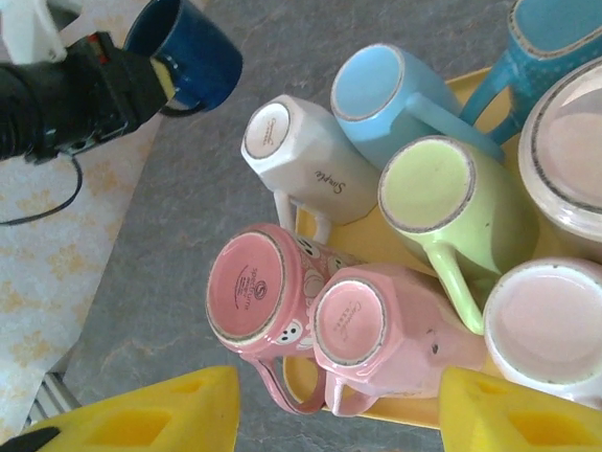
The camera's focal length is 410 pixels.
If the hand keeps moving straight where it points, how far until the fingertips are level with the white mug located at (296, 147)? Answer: approximately 21.5 centimeters
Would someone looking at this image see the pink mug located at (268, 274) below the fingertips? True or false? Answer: false
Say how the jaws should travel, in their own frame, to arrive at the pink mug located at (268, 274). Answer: 4.5 centimeters to the left, then 6.5 centimeters down, then 15.2 centimeters forward
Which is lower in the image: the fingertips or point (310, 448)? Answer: point (310, 448)
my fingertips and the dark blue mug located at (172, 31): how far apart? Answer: approximately 35.2 centimeters
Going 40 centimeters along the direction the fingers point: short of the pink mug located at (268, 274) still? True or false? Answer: false
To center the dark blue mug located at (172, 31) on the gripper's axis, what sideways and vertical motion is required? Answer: 14.1 centimeters to the left, then 7.5 centimeters up
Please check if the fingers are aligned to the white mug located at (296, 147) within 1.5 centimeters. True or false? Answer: false
